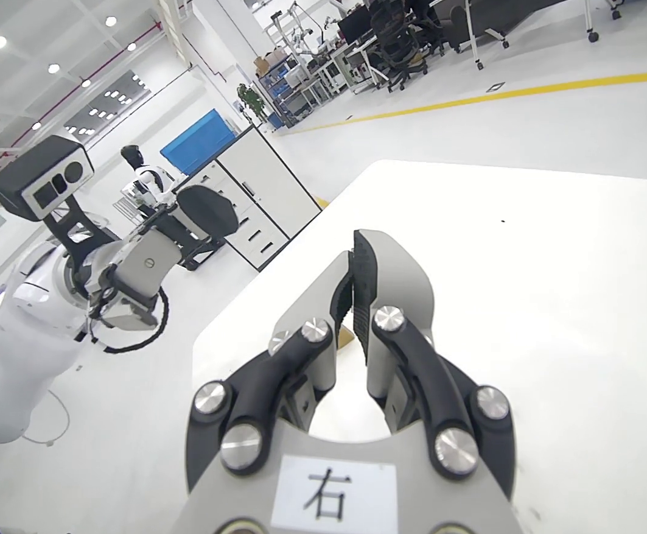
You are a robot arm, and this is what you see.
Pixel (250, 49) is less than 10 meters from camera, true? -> Yes
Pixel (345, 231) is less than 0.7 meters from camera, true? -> Yes
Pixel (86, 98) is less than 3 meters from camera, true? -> No
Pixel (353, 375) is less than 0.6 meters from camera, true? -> Yes
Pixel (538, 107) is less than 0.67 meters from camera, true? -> No
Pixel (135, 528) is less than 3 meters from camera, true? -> Yes
